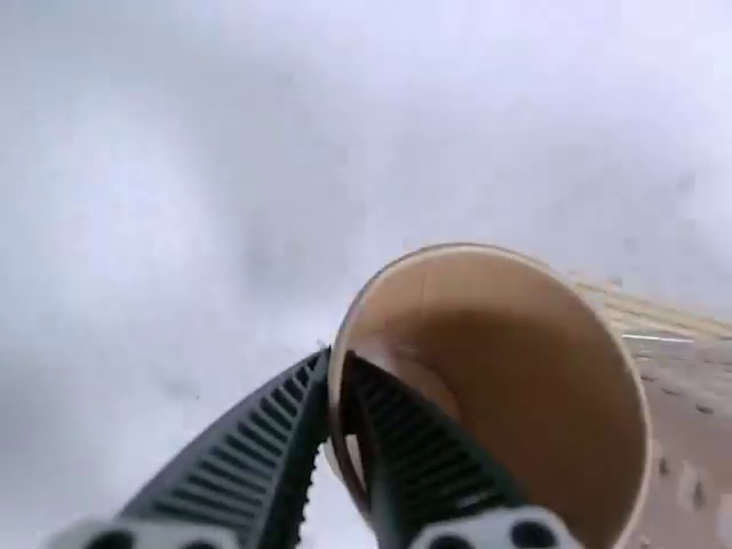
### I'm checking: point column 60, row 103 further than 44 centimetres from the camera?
No

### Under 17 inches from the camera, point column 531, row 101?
Yes

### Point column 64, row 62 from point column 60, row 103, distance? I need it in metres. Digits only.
0.017

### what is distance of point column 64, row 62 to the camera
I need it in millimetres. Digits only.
217

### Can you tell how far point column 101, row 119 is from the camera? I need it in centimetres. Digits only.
22.4

